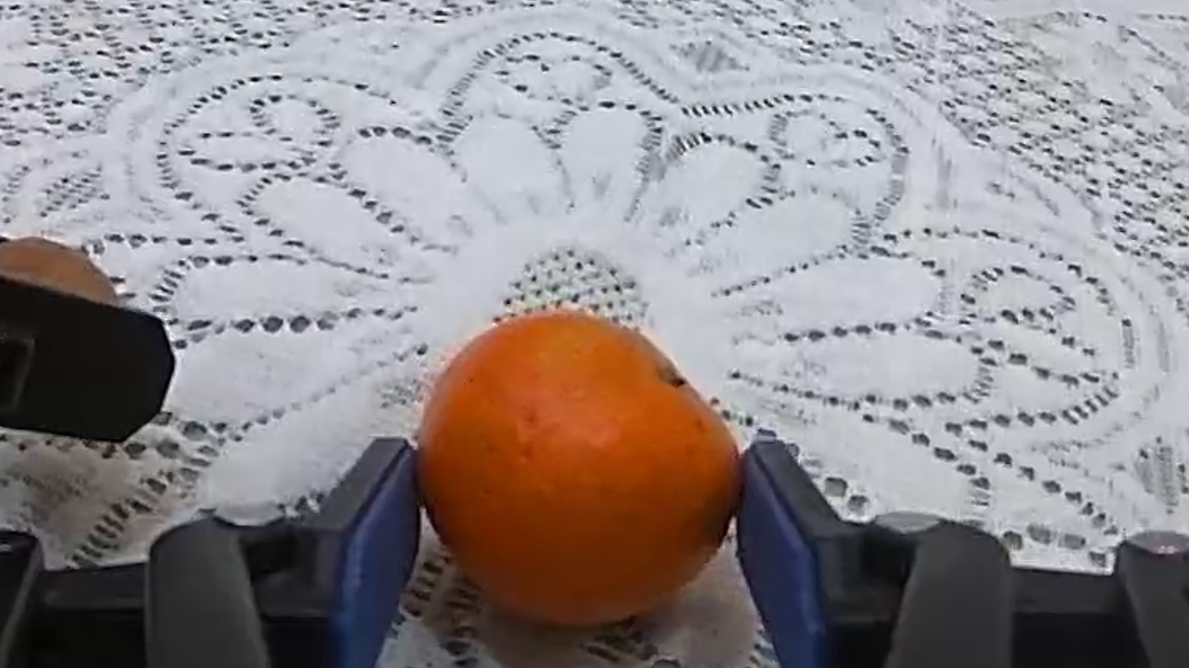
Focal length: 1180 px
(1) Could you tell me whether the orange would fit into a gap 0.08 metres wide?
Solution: yes
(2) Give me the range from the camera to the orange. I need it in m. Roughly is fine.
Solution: 0.13 metres
